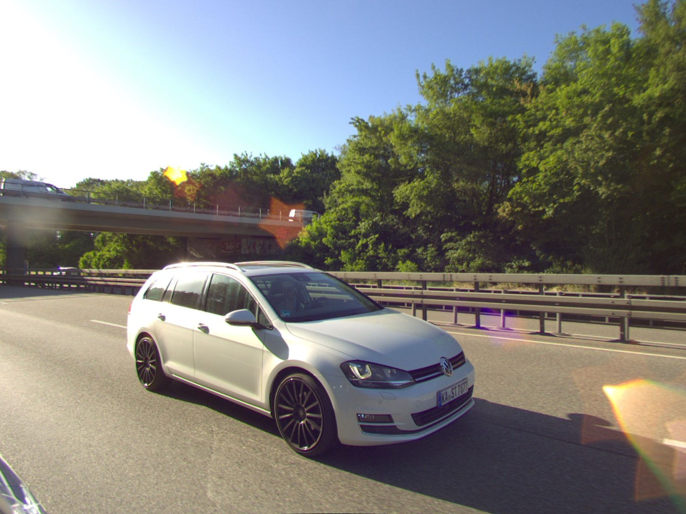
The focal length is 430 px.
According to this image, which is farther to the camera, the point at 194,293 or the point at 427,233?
the point at 427,233

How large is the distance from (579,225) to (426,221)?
41.5 ft

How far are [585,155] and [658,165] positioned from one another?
3.15 metres

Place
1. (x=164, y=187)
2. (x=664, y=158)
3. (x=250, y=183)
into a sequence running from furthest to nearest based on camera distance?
(x=250, y=183), (x=164, y=187), (x=664, y=158)

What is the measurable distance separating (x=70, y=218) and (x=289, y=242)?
61.5 feet

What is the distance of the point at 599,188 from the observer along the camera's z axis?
21.3 m

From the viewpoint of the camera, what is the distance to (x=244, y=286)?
609 cm

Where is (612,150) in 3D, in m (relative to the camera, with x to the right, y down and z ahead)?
(12.92, -4.96, 20.72)

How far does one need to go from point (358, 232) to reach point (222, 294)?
29.3 meters

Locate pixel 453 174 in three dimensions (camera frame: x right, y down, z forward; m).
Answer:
(6.95, -5.09, 27.08)

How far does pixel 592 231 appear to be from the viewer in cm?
2303

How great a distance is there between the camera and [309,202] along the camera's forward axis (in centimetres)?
6716

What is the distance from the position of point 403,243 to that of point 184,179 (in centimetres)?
3870

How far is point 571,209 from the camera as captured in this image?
77.2 feet

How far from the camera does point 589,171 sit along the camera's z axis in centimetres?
2063

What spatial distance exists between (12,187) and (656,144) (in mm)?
41847

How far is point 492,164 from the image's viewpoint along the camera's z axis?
26125 mm

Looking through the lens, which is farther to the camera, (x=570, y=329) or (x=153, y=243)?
(x=153, y=243)

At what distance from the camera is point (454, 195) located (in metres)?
30.1

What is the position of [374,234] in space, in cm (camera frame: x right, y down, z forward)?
(251, -169, 3391)

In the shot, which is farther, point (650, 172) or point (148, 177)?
point (148, 177)

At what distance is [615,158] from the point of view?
2135 centimetres

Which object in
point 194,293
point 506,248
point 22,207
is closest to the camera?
point 194,293
